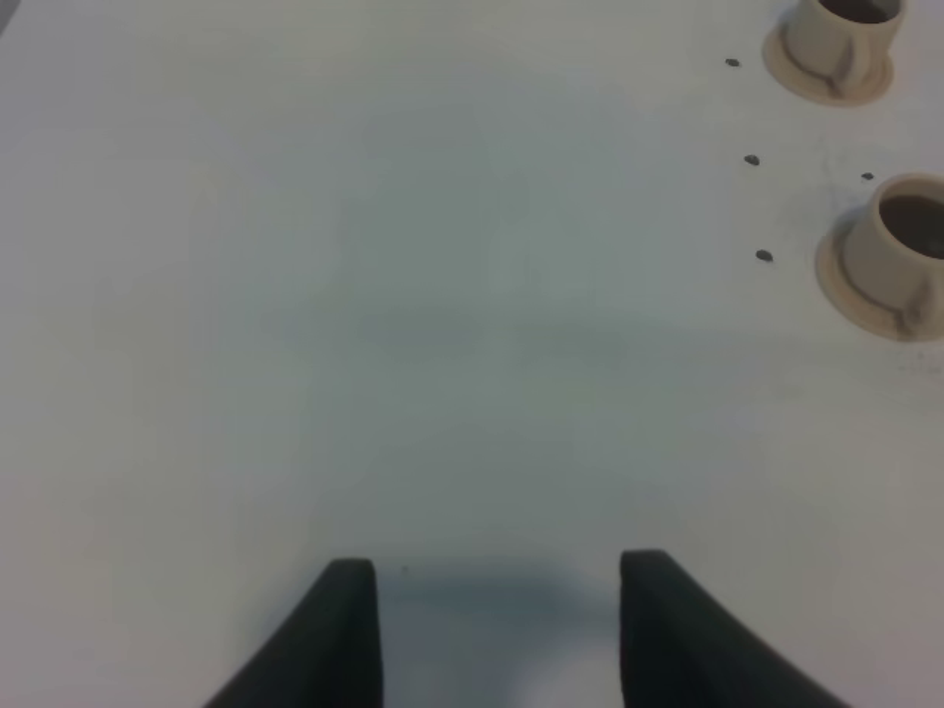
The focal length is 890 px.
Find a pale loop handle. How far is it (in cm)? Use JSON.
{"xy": [857, 65], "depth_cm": 46.2}
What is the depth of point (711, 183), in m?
0.445
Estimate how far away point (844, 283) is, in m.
0.411
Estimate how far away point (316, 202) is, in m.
0.417
